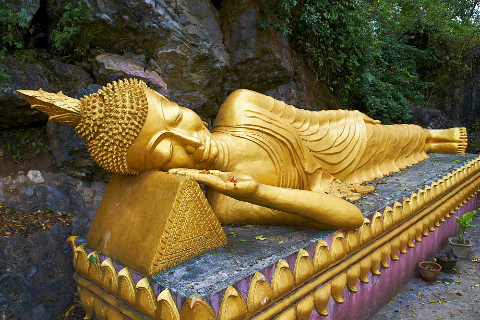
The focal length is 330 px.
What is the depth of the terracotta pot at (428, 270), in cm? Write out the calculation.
Endpoints: (419, 267), (441, 267)
Real span ≈ 18.3 cm
Span in the image = 441 − 419 = 22 px
Depth = focal length × real span ÷ span in the image = 330 × 18.3 ÷ 22 = 274.5 cm
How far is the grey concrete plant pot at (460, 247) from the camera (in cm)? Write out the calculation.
Endpoints: (448, 241), (471, 241)
Real span ≈ 21.9 cm
Span in the image = 471 − 448 = 23 px
Depth = focal length × real span ÷ span in the image = 330 × 21.9 ÷ 23 = 314.2 cm
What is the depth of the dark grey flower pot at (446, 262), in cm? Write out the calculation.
Endpoints: (436, 260), (458, 260)
Real span ≈ 19.4 cm
Span in the image = 458 − 436 = 22 px
Depth = focal length × real span ÷ span in the image = 330 × 19.4 ÷ 22 = 291.0 cm
